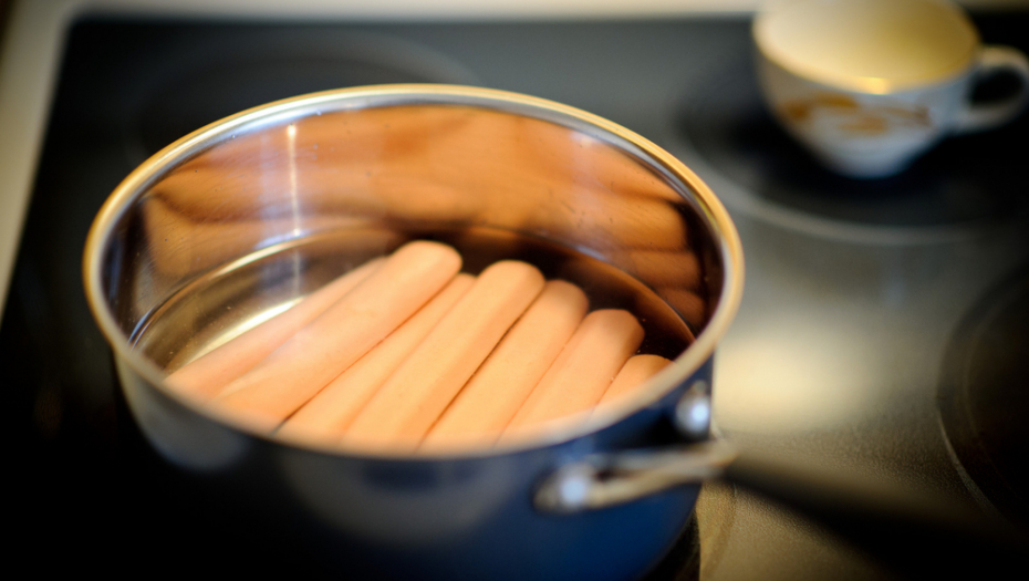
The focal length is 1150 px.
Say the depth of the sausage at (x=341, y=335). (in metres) 0.334m.
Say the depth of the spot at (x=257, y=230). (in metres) 0.374m.
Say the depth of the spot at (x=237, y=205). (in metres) 0.361m.
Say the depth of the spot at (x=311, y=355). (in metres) 0.324m.
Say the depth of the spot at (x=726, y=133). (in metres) 0.466m.
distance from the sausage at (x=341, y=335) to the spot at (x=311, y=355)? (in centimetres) 1.3cm.
